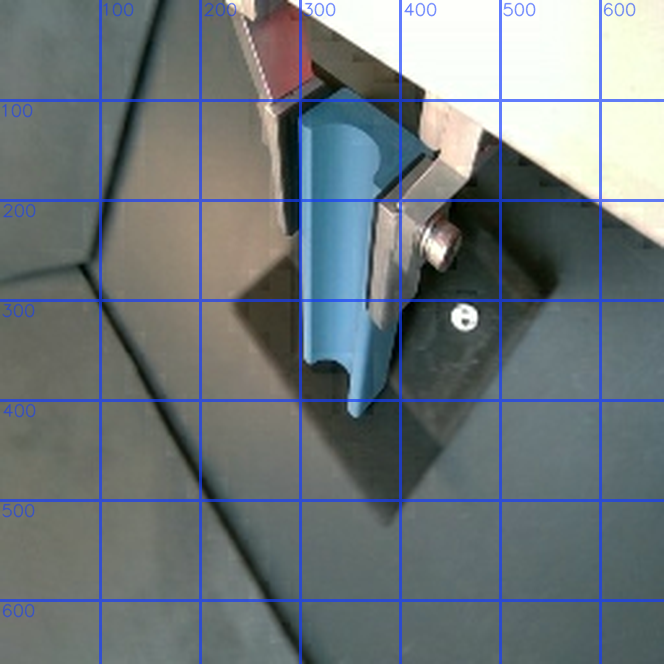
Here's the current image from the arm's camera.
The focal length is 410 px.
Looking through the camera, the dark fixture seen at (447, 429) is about 19.6 centimetres away.
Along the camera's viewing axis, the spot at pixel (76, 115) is 30.4 centimetres out.
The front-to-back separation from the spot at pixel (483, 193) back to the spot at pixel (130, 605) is 8.4 centimetres.
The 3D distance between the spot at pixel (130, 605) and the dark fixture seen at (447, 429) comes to 22.6 centimetres.
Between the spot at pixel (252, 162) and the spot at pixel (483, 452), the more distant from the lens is the spot at pixel (252, 162).
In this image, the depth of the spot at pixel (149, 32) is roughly 28.8 centimetres.
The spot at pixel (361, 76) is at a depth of 21.1 centimetres.
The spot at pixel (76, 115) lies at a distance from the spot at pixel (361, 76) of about 22.8 centimetres.
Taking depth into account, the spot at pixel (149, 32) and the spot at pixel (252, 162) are 12.0 centimetres apart.
